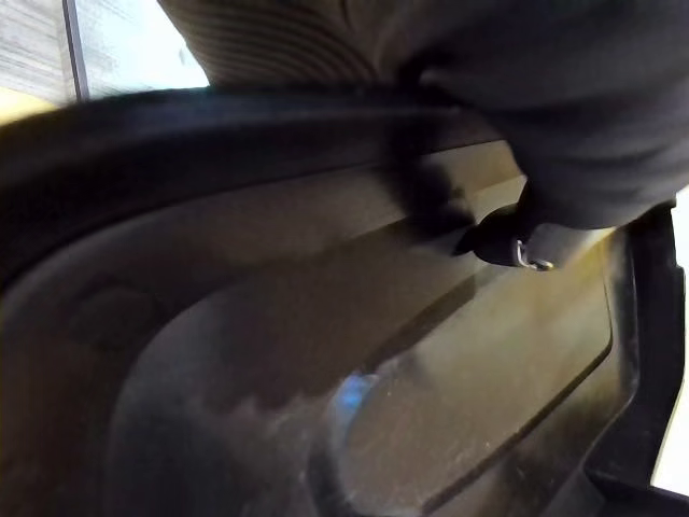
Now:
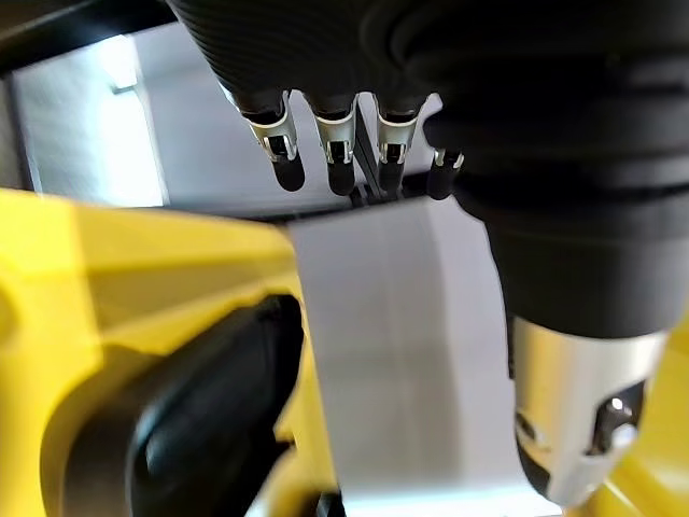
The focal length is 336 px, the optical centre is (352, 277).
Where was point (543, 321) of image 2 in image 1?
on the gripper
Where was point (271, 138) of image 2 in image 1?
moved
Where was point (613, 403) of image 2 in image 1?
moved
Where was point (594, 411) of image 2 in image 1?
moved
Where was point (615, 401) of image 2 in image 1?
moved
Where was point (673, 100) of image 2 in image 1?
moved
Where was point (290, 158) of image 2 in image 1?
moved
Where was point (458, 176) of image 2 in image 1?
on the gripper
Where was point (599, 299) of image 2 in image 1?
on the gripper
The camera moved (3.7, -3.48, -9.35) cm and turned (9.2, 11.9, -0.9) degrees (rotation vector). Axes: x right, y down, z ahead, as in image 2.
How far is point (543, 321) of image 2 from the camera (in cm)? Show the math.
Same point in image 1: it moves with the camera, so can't triangulate
Depth ≈ 8.4 cm
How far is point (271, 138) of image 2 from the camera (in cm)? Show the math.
Same point in image 1: it moved, so can't triangulate
Depth ≈ 15.4 cm
